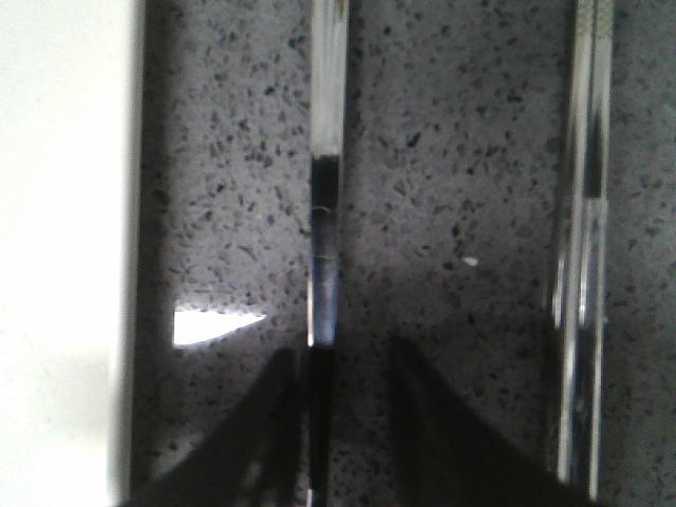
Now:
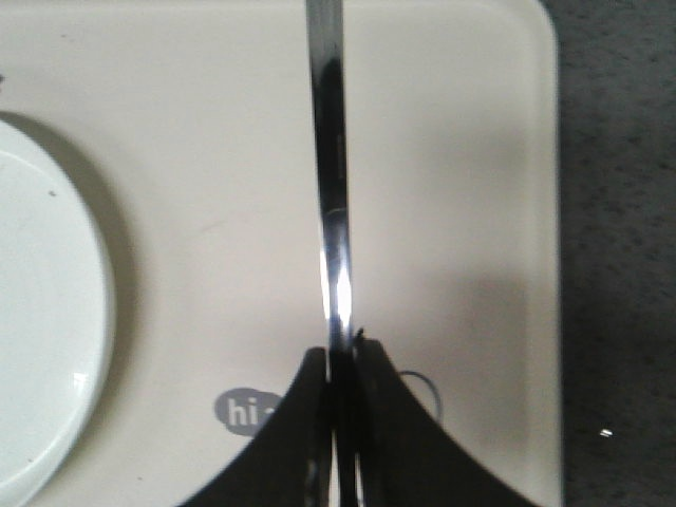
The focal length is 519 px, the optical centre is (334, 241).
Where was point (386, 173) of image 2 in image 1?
out of view
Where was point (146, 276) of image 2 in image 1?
out of view
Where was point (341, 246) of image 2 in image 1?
moved
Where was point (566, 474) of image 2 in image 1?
out of view
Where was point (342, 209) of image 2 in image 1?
moved
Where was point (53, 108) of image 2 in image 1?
out of view
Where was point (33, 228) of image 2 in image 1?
out of view
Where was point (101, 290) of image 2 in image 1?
out of view
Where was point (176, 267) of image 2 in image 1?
out of view
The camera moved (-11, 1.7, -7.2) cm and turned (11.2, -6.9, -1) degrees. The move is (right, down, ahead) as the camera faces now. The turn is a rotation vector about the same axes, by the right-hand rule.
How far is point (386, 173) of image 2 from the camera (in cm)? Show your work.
Same point in image 1: out of view, so can't triangulate
Estimated depth ≈ 21.2 cm
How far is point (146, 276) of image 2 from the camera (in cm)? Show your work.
Same point in image 1: out of view, so can't triangulate
Estimated depth ≈ 22.2 cm
